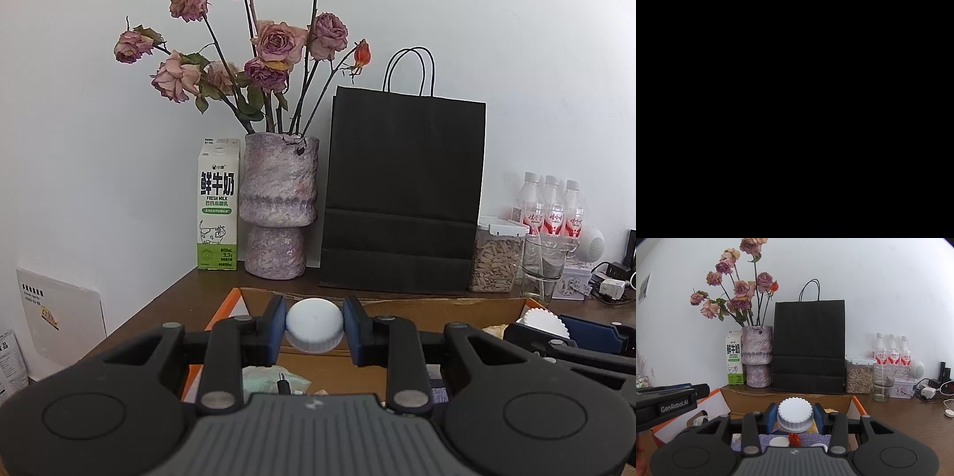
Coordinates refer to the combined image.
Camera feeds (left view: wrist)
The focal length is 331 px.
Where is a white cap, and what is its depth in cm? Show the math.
Position in the image: (314, 325)
Edges: (314, 354), (315, 297)
Apparent span = √((315 - 314)² + (354 - 297)²) = 57 px
Actual span ≈ 2.3 cm
Distance from the camera = focal length × actual span / apparent span = 331 × 2.3 / 57 = 13.4 cm
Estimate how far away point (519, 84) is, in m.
0.550
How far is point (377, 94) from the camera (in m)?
0.501
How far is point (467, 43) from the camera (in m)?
0.546
